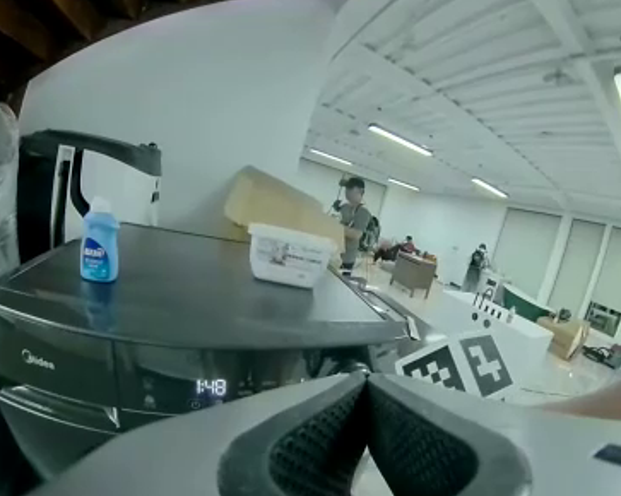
the spot at pixel (550, 112) z distance from camera (meters):
1.7
measured depth of the spot at pixel (139, 245) (meters):
0.5
the spot at pixel (491, 242) depth (from camera) (meters):
4.4
estimated depth of the spot at pixel (532, 354) (meters):
2.1
closer to viewer the spot at pixel (159, 200) vs the spot at pixel (266, 346):
spot at pixel (266, 346)
distance the spot at pixel (587, 353) to the spot at pixel (550, 112) (meters):
4.0
